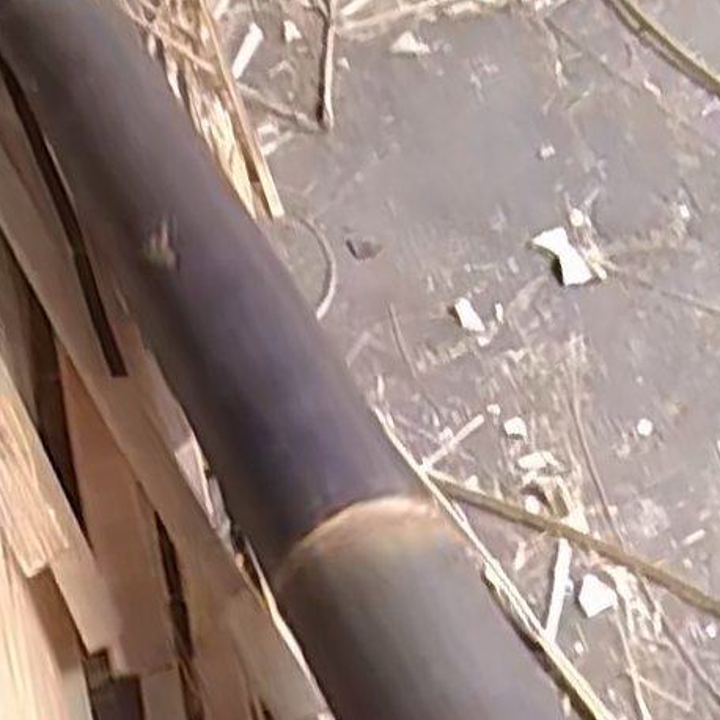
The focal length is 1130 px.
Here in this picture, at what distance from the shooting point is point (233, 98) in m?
0.89

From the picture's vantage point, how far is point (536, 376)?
73.6 cm

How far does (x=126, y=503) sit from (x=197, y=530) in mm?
56

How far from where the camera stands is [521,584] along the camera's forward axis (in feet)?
2.15

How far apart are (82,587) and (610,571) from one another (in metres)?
0.30

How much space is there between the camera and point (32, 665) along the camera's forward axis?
0.62m

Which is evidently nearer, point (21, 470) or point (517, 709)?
point (517, 709)

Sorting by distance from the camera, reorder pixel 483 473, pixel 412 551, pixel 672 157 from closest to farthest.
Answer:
pixel 412 551 → pixel 483 473 → pixel 672 157

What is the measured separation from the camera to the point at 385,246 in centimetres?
80.5

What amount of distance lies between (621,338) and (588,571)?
0.576 feet

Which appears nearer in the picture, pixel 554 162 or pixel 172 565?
pixel 172 565

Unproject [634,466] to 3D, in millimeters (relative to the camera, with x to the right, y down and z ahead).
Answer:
(173, 67, 701)

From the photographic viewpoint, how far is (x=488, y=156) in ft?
2.80

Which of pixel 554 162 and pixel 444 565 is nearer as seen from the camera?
pixel 444 565

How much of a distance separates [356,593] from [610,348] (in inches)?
13.01

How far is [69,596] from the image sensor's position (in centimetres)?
60.3

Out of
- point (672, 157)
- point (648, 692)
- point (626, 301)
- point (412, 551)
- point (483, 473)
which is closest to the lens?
point (412, 551)

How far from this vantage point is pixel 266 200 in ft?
2.74

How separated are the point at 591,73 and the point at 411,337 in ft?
1.03

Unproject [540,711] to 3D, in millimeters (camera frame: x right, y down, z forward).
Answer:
(72, 140, 443)

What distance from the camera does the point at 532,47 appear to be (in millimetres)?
942

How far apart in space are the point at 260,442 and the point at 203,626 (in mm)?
131

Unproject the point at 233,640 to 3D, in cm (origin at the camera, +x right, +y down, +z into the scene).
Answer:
(-6.9, 15.3, 61.6)
